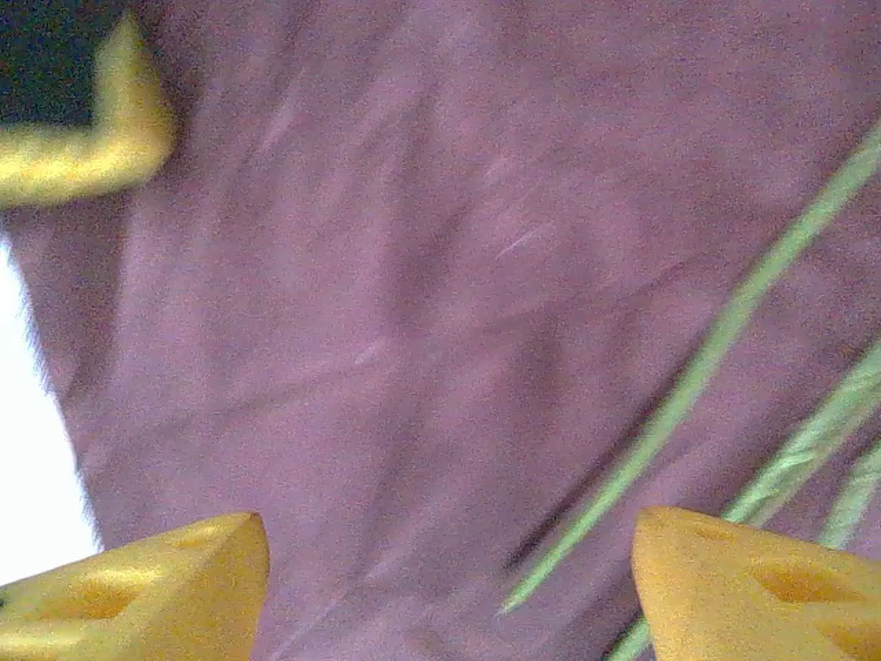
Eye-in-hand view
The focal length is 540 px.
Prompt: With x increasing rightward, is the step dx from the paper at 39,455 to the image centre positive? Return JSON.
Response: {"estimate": "yes"}

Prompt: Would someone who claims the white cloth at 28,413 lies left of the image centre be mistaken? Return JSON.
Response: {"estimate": "no"}

